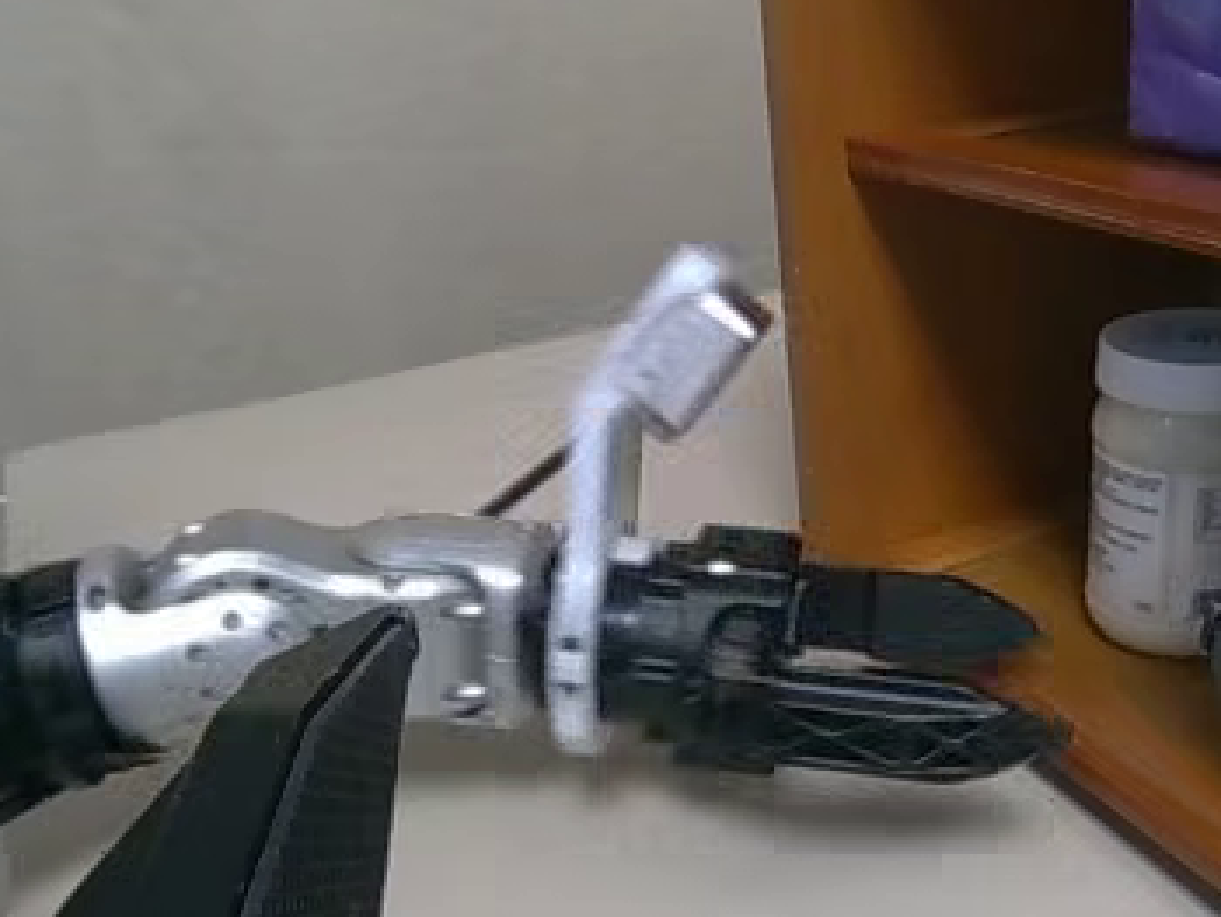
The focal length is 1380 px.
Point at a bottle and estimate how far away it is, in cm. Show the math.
Location: (1187, 503)
Edge pixels: (1179, 655), (1193, 313)
Apparent size = √((1193 - 1179)² + (655 - 313)²) = 342 px
True size ≈ 9.4 cm
Depth = focal length · true size / apparent size = 1380 · 9.4 / 342 = 37.9 cm
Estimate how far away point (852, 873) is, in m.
0.360
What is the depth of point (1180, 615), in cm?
37.4
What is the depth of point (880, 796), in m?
0.391
